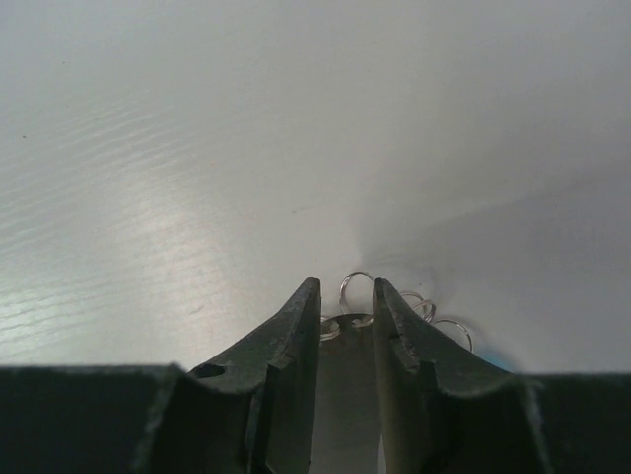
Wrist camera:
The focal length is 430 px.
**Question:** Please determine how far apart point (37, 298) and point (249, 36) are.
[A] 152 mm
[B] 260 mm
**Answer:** [A]

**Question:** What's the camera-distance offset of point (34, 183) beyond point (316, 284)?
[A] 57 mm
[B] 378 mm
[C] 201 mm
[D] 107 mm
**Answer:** [A]

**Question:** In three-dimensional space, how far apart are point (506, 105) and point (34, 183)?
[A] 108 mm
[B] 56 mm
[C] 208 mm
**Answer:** [C]

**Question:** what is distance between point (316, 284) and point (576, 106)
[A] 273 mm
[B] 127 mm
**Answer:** [B]

